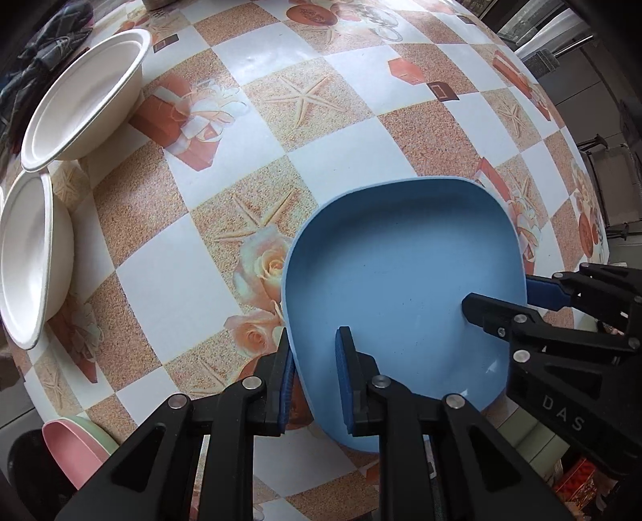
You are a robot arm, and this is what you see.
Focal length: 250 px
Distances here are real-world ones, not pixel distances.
Point (271,106) and point (447,233) sit about 5.2 inches from each other.
The picture puts point (358,138) at a depth of 5.2 inches.
Seen from the camera, point (482,233) lies at a depth of 5.0 inches.
The estimated depth of point (250,301) from the camera is 5.1 inches.
The straight-line distance between point (294,439) and point (482,233) is 6.9 inches.
Point (271,106) appears at a camera distance of 5.0 inches.
